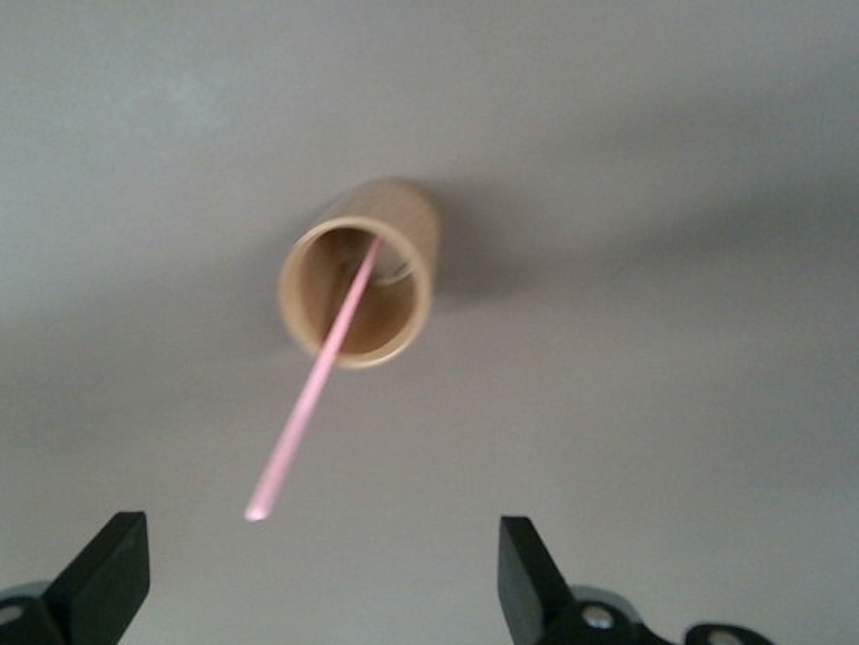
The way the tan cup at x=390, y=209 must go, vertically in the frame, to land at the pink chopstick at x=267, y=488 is down.
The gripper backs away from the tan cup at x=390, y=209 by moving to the left.
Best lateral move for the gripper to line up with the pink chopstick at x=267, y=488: left.
